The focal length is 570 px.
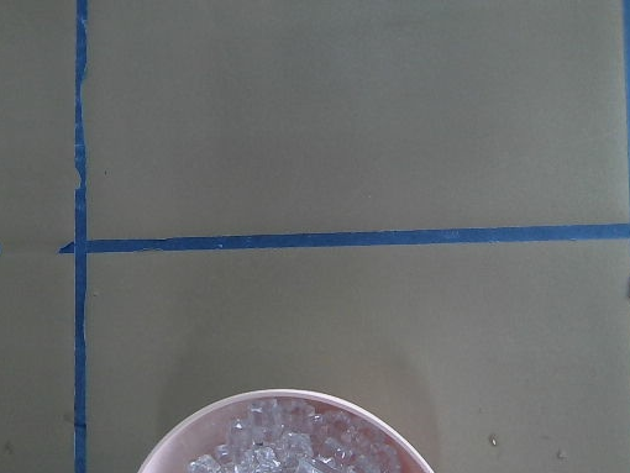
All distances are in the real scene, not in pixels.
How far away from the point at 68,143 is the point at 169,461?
0.855ft

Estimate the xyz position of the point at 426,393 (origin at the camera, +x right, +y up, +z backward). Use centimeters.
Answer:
(7.9, -11.1, -40.5)

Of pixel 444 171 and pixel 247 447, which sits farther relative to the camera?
pixel 444 171

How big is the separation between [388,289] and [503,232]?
0.089 metres

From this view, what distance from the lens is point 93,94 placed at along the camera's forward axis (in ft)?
1.484

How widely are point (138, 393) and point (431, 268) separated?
9.50 inches

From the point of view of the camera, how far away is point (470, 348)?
0.403 m

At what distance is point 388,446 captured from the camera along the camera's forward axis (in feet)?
1.209

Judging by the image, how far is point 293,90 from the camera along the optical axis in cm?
43.0

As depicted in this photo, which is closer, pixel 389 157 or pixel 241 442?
pixel 241 442

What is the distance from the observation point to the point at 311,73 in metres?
0.429

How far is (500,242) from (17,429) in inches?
15.73

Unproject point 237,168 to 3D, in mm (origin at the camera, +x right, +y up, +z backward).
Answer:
(-59, 51, -433)

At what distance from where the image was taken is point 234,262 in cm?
42.9

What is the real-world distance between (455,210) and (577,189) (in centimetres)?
8.2

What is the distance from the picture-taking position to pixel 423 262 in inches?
16.18

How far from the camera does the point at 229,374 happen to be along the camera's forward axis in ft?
1.392

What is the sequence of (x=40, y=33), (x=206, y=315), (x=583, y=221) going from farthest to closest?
(x=40, y=33), (x=206, y=315), (x=583, y=221)

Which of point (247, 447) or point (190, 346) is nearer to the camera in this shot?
point (247, 447)

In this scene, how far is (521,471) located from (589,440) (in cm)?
5.0

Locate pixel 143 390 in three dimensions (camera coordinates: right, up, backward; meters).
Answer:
(-0.132, -0.119, -0.433)

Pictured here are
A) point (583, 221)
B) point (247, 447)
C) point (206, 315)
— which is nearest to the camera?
point (247, 447)

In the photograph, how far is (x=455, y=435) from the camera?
15.76 inches
